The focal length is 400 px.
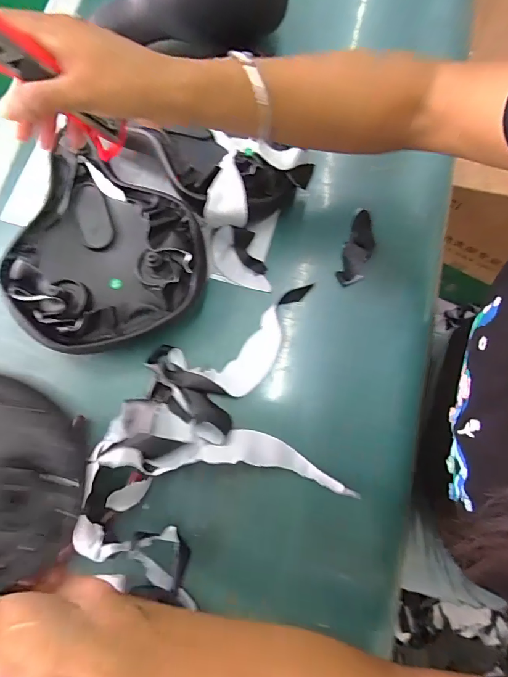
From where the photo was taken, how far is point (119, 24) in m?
0.43

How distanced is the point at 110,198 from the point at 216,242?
0.370 feet

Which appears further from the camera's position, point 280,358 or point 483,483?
point 280,358

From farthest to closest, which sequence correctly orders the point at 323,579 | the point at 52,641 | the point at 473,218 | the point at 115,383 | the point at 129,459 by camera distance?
the point at 473,218 > the point at 115,383 > the point at 323,579 > the point at 129,459 > the point at 52,641

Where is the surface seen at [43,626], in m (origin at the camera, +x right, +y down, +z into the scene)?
(-0.120, 0.164, 0.226)

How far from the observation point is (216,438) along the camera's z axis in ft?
1.21

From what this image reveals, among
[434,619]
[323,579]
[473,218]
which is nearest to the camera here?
[323,579]

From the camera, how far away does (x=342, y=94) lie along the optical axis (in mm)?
311

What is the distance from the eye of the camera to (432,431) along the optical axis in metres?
0.55

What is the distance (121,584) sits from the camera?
0.34 metres

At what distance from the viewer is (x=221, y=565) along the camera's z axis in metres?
0.36

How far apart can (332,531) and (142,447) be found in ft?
0.66

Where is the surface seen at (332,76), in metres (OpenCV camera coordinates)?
(0.059, -0.198, 0.300)

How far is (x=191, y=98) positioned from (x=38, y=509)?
29.2cm

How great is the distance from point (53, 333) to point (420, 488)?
48.8cm

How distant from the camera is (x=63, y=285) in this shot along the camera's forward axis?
36.6cm

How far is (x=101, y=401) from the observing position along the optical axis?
40.3 centimetres

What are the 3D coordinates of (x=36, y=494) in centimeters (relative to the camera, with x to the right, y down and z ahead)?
(-13.0, 9.3, 23.6)

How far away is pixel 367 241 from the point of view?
1.379 ft

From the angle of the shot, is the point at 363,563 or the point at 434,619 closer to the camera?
the point at 363,563

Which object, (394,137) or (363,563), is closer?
(394,137)

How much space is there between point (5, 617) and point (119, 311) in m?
0.24

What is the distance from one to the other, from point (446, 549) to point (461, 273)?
974mm
